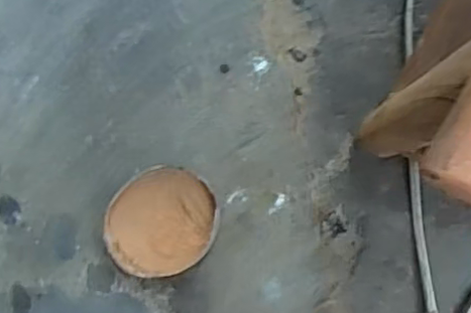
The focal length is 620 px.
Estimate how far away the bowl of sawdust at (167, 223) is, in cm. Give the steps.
Endpoints: (103, 223), (217, 223)
Real size ≈ 10.0 cm
Size in pixels = 217 - 103 = 114 px
Distance from the camera = focal length · real size / size in pixels = 620 · 10.0 / 114 = 54.4 cm
